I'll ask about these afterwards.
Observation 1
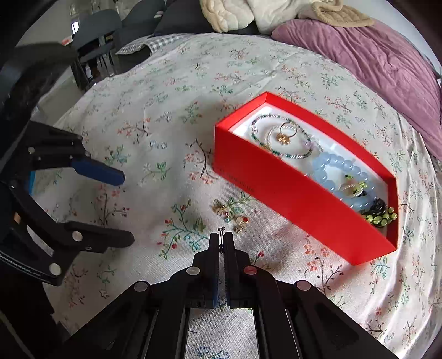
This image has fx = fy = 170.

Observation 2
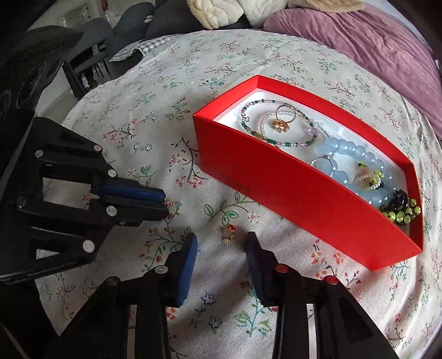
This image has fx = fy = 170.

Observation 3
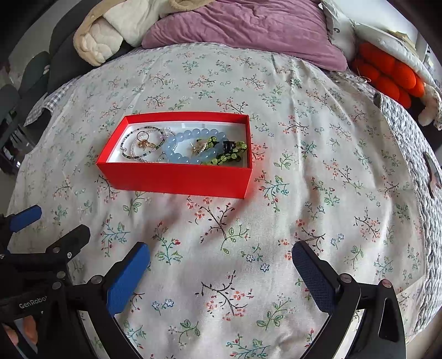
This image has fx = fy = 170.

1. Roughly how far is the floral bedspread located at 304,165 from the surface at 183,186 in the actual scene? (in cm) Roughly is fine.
18
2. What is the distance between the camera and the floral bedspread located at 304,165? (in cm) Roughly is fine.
23
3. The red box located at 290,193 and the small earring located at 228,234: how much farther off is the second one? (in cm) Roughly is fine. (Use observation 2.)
2
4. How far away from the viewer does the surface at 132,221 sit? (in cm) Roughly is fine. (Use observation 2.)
10
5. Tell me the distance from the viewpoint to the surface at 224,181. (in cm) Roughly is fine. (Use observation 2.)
14
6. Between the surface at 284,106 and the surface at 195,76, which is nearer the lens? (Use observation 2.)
surface at 284,106
